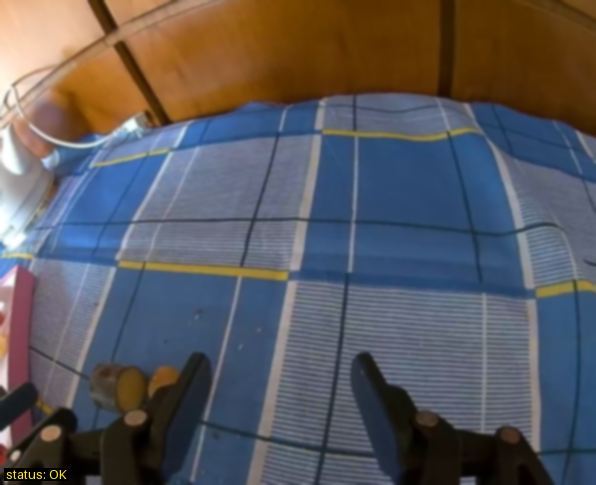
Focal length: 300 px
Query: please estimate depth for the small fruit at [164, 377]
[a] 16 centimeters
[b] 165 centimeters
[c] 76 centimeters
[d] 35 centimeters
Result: [a]
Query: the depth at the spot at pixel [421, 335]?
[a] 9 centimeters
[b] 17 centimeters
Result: [b]
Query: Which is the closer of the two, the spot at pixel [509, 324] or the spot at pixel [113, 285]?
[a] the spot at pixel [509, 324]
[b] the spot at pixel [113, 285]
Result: [a]
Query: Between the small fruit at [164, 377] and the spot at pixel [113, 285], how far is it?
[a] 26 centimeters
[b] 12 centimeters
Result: [b]
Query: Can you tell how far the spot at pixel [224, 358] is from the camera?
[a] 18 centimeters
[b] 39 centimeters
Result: [a]
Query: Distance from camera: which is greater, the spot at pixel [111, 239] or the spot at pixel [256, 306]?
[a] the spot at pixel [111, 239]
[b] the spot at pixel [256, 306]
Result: [a]
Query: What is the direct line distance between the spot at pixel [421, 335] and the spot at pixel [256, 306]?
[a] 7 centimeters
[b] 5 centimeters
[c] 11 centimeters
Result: [c]
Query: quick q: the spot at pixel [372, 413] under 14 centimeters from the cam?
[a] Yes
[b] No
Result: [a]
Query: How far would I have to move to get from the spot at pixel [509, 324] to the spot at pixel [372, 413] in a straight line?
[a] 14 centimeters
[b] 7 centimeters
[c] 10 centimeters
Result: [a]
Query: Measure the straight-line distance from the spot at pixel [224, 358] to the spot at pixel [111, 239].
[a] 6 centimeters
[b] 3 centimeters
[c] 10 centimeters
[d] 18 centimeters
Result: [d]
